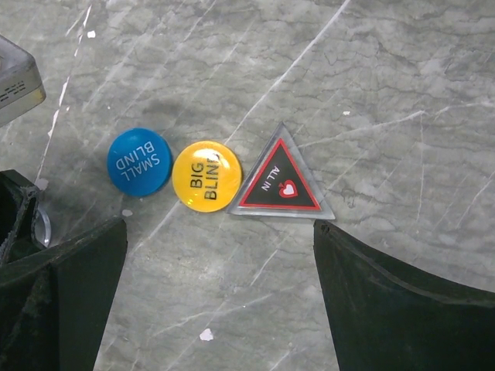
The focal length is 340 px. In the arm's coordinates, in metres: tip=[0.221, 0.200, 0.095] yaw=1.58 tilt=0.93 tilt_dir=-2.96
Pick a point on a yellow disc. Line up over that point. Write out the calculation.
Yellow disc: pixel (207, 174)
Going straight down, the gripper lands at: (251, 215)
Gap right in the image ≈ -0.031 m
Gap up in the image ≈ 0.028 m
Image right, in the arm's axes = (cos(yaw), sin(yaw)) = (cos(1.58), sin(1.58)) = (-0.009, 1.000)
Image up, in the arm's axes = (-sin(yaw), cos(yaw)) = (-1.000, -0.009)
Move = gap right × image right + gap up × image up = -0.031 × (-0.009, 1.000) + 0.028 × (-1.000, -0.009) = (-0.028, -0.031) m
Goal = tip + move = (0.221, 0.200) + (-0.028, -0.031) = (0.193, 0.169) m
Distance to move = √((-0.028)² + (-0.031)²) = 0.042 m
Lined up before moving (within 0.02 m)? 0.042 ≥ 0.02, so no
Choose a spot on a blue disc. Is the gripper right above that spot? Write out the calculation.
Blue disc: pixel (139, 158)
Going straight down, the gripper lands at: (251, 215)
Gap right in the image ≈ -0.082 m
Gap up in the image ≈ 0.042 m
Image right, in the arm's axes = (cos(yaw), sin(yaw)) = (cos(1.58), sin(1.58)) = (-0.009, 1.000)
Image up, in the arm's axes = (-sin(yaw), cos(yaw)) = (-1.000, -0.009)
Move = gap right × image right + gap up × image up = -0.082 × (-0.009, 1.000) + 0.042 × (-1.000, -0.009) = (-0.041, -0.082) m
Goal = tip + move = (0.221, 0.200) + (-0.041, -0.082) = (0.180, 0.118) m
Distance to move = √((-0.041)² + (-0.082)²) = 0.092 m
Lined up (within 0.02 m)? 0.092 ≥ 0.02, so no
